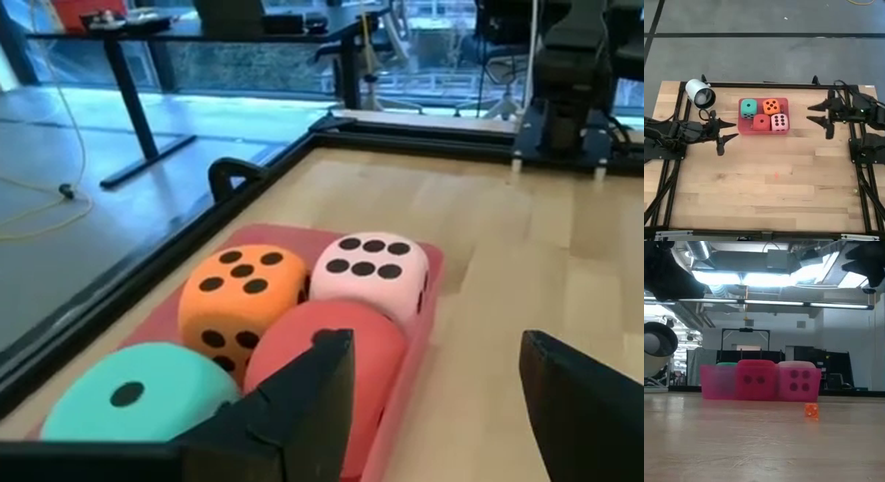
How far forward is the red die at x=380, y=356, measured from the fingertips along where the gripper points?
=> 130 mm.
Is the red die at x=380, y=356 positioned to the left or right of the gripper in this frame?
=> Left.
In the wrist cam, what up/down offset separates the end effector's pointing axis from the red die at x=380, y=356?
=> 78 mm down.
